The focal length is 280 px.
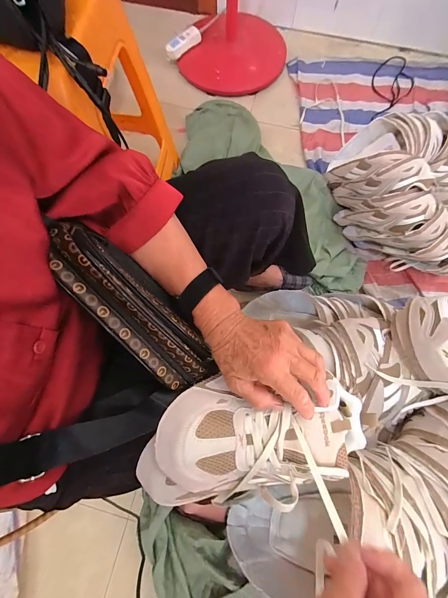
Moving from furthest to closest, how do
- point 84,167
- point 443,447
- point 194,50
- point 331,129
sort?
1. point 194,50
2. point 331,129
3. point 443,447
4. point 84,167

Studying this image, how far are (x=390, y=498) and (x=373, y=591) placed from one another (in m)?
0.12

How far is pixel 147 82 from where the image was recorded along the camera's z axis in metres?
0.66

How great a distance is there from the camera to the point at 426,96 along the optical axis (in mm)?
1043

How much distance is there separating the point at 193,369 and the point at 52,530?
665mm

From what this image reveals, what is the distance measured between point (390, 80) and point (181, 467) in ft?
4.88

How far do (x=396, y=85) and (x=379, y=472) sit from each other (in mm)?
1355

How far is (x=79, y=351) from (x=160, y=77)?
4.423ft

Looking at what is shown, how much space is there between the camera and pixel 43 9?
390 millimetres

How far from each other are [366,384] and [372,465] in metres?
0.10

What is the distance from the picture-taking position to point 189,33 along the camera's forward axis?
1.18 meters

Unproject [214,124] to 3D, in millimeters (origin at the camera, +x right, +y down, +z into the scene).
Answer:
(-33, -626, 997)

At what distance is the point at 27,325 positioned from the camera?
0.752 feet

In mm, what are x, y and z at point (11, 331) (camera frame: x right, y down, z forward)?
(-166, 25, 216)

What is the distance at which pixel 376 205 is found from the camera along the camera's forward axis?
0.70 meters

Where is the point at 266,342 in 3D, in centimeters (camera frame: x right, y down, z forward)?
(4.4, 4.4, 28.6)

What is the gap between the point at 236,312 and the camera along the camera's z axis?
1.044 ft

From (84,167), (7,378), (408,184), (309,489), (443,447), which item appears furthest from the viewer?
(408,184)

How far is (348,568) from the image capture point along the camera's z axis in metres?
0.22

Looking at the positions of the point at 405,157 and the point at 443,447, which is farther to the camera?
the point at 405,157

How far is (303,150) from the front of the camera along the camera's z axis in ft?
3.22

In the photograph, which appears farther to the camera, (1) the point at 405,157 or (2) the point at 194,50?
(2) the point at 194,50

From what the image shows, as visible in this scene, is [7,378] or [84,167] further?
[84,167]
